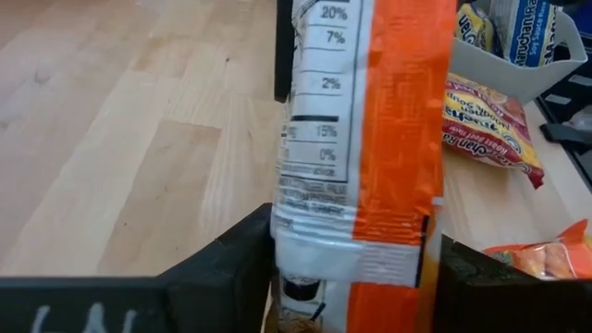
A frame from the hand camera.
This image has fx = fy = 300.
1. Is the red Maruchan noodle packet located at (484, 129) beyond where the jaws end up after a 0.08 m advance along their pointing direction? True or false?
true
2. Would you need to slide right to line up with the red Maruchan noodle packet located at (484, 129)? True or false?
true
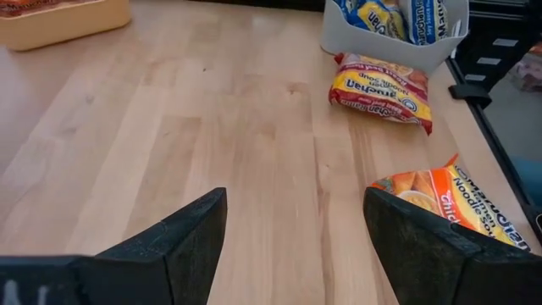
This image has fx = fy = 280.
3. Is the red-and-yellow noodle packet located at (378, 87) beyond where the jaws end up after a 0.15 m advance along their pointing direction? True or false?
true
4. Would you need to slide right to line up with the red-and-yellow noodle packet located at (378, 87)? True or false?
true
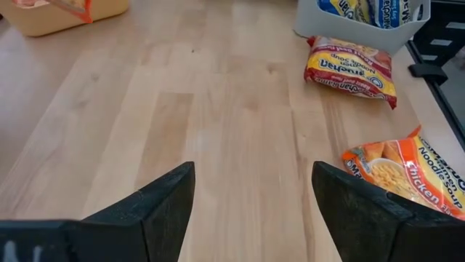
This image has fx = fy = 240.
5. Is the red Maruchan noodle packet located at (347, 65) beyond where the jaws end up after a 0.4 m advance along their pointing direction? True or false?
false
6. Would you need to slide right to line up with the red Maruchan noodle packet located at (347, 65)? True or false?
true
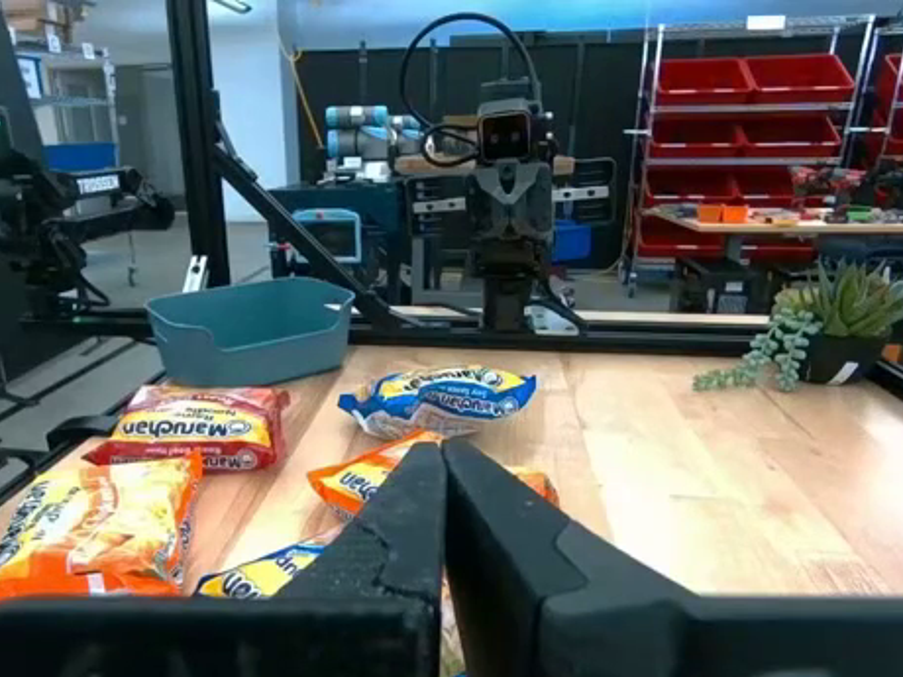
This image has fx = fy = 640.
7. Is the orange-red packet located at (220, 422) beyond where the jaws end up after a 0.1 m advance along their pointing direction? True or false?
true
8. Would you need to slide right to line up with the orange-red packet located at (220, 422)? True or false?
false
